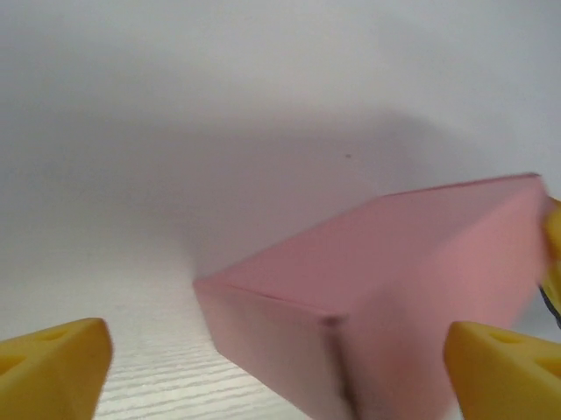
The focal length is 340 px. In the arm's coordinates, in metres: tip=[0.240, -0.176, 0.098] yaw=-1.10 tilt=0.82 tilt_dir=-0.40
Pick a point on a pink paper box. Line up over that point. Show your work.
Pink paper box: at (337, 315)
Spot straight below the gripper: (166, 287)
Offset right in the image ≈ 0.007 m
Offset up in the image ≈ 0.008 m, ignoring height (the point only appears below the landing spot because of the viewpoint)
Image right, in the arm's axes = (cos(yaw), sin(yaw)) = (cos(-1.10), sin(-1.10)) = (0.454, -0.891)
Image up, in the arm's axes = (-sin(yaw), cos(yaw)) = (0.891, 0.454)
Move = offset right · image right + offset up · image up = 0.007 · (0.454, -0.891) + 0.008 · (0.891, 0.454) = (0.010, -0.003) m
Goal = tip + move = (0.240, -0.176) + (0.010, -0.003) = (0.250, -0.179) m
Length of the move = √(0.010² + (-0.003)²) = 0.010 m
Already lined up (within 0.02 m)? 0.010 < 0.02, so yes
